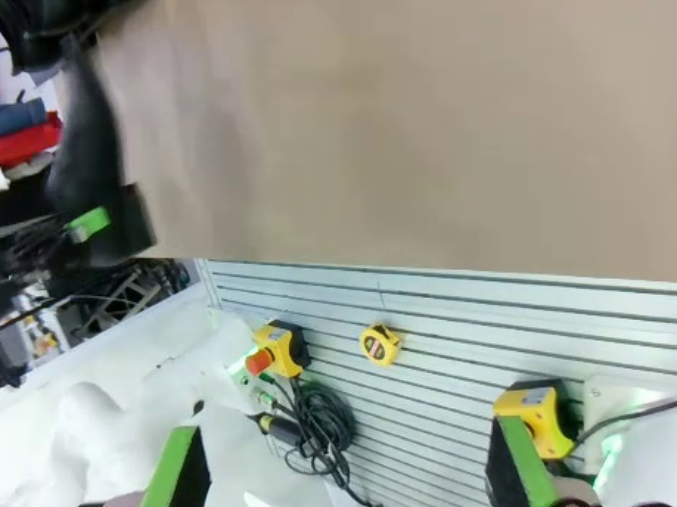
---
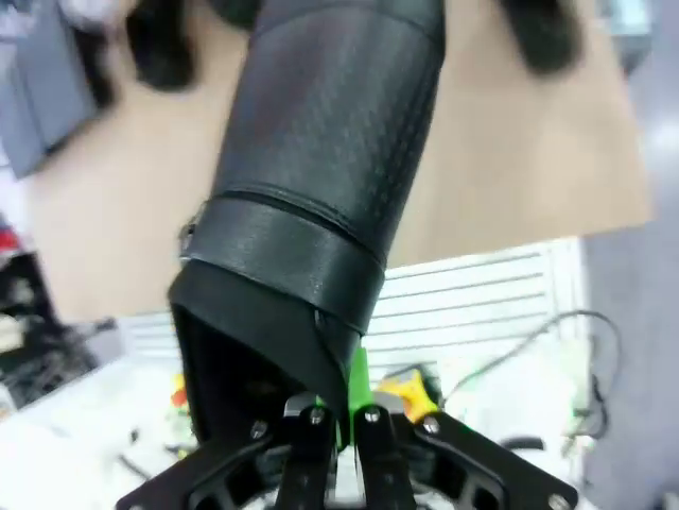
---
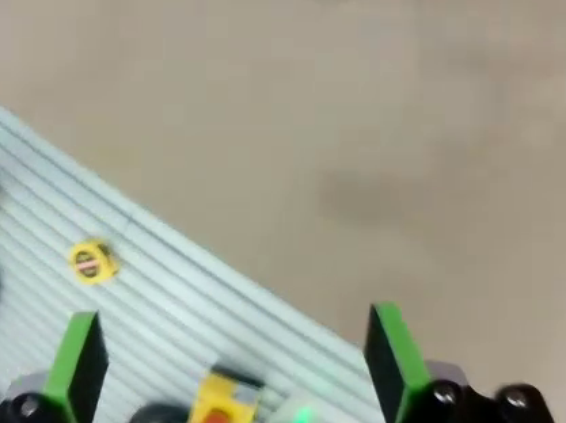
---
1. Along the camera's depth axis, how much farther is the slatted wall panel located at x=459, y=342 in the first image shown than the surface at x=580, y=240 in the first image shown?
31.8 centimetres.
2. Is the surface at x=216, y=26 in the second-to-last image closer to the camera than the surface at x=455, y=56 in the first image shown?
Nope.
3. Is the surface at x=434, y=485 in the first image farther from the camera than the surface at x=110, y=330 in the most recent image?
Yep.
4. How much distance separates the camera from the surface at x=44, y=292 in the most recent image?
66.6 centimetres.
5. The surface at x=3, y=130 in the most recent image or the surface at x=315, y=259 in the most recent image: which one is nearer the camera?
The surface at x=315, y=259 in the most recent image.
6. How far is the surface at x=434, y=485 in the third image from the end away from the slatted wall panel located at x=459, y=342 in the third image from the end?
32.6 centimetres.
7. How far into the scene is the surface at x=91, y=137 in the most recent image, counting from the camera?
41.4 centimetres.
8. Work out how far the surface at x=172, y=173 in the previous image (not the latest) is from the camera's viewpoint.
53.3 centimetres.
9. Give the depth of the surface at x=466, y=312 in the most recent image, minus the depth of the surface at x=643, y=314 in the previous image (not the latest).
-67.7 centimetres.
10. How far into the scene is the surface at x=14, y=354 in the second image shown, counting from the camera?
172.6 centimetres.
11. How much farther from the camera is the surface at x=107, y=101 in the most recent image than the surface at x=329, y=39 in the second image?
28.7 centimetres.
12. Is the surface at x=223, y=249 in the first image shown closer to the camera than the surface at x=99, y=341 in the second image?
Yep.
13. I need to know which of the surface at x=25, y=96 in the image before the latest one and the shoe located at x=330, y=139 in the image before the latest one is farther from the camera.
The surface at x=25, y=96 in the image before the latest one.
